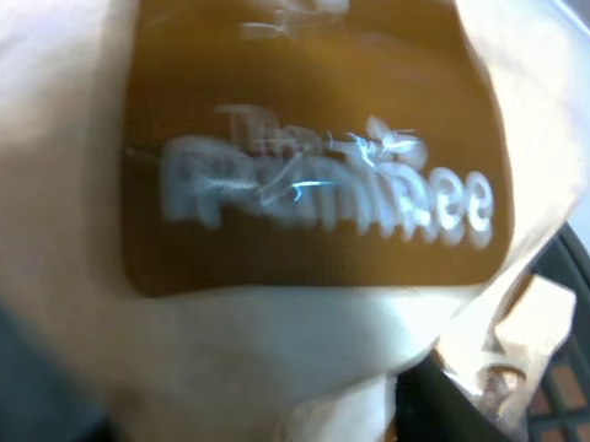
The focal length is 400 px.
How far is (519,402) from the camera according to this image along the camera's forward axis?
0.25m

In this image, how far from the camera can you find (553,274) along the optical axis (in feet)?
0.94

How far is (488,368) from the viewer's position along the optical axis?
24.8cm

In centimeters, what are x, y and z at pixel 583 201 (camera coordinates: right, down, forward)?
(41.7, -2.8, 59.4)

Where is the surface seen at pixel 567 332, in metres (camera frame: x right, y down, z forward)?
(0.175, 0.072, 0.263)

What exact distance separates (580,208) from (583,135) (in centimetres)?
17.3

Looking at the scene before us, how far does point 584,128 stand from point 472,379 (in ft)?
1.24

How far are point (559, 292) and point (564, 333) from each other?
0.084 feet

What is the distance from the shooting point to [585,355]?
0.876ft

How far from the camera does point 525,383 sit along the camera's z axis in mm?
250

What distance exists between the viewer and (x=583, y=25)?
38.0 cm

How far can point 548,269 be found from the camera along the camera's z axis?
28.9 centimetres

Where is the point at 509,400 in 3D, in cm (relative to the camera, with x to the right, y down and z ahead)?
(12.9, 10.9, 24.5)

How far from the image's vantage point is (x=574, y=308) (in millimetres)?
276

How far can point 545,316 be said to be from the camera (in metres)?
0.26
